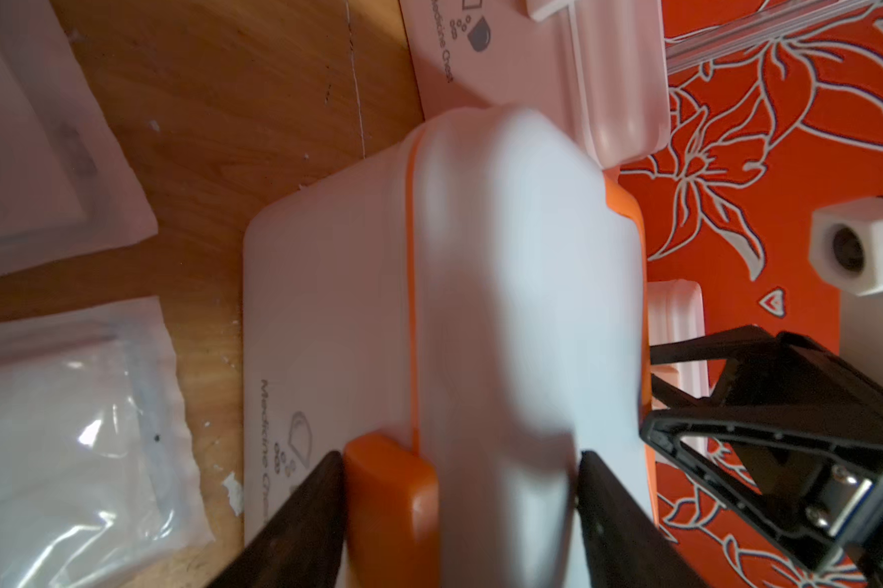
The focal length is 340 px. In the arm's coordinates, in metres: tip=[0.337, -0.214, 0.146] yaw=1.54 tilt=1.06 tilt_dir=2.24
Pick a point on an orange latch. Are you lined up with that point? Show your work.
Orange latch: pixel (391, 507)
Spot straight below the gripper: (467, 468)
Offset right in the image ~ -0.026 m
Offset up in the image ~ -0.001 m
Image right, in the arm's axes = (cos(yaw), sin(yaw)) = (cos(1.54), sin(1.54)) = (0.031, 1.000)
Image up, in the arm's axes = (-sin(yaw), cos(yaw)) = (-1.000, 0.031)
Move = offset right * image right + offset up * image up = -0.026 * (0.031, 1.000) + (-0.001) * (-1.000, 0.031) = (0.000, -0.026) m
Goal = tip + move = (0.337, -0.214) + (0.000, -0.026) = (0.337, -0.240) m
Length of the move = sqrt(0.000**2 + (-0.026)**2) = 0.026 m
Lined up (within 0.02 m)? 0.026 >= 0.02, so no
